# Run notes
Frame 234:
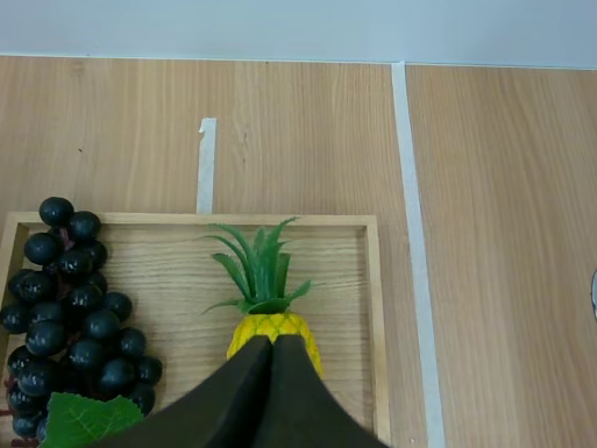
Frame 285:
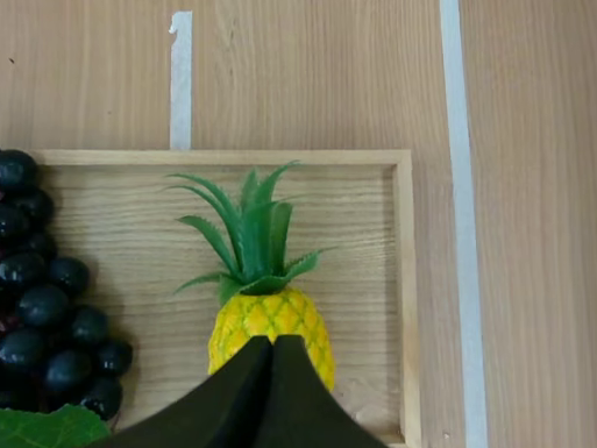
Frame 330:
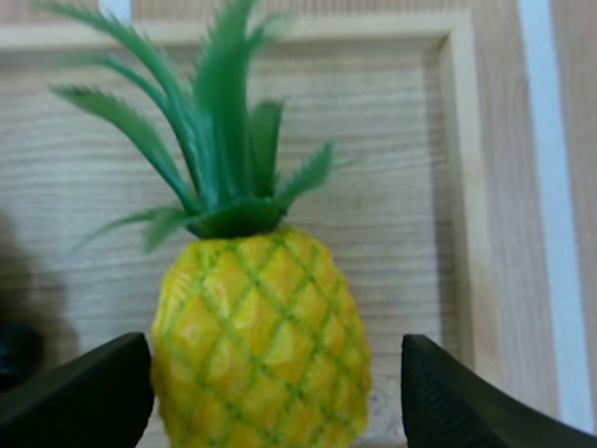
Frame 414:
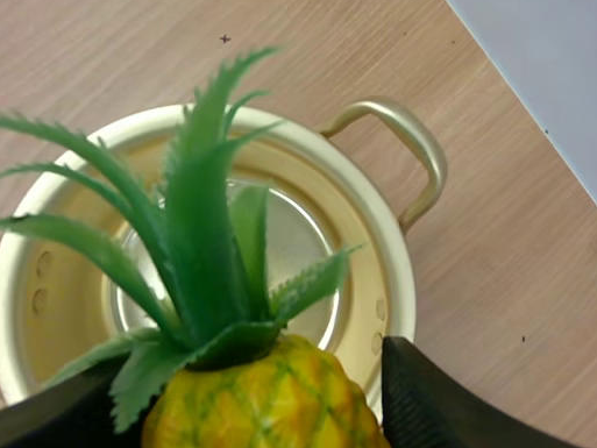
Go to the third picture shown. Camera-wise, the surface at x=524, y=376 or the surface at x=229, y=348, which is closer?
the surface at x=229, y=348
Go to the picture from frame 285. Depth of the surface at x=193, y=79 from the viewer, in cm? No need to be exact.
approximately 27 cm
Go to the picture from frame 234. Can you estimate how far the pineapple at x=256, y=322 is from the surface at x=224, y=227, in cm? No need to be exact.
approximately 8 cm
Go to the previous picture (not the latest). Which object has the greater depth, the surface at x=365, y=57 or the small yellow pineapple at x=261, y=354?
the surface at x=365, y=57
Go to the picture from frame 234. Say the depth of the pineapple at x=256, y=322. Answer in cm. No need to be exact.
approximately 27 cm
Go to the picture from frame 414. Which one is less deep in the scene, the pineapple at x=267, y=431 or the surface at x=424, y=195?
the pineapple at x=267, y=431
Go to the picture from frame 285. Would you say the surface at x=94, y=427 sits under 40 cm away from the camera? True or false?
true
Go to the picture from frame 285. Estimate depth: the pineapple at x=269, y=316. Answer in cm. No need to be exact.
approximately 19 cm
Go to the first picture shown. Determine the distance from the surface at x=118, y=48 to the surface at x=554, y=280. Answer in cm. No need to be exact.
approximately 40 cm
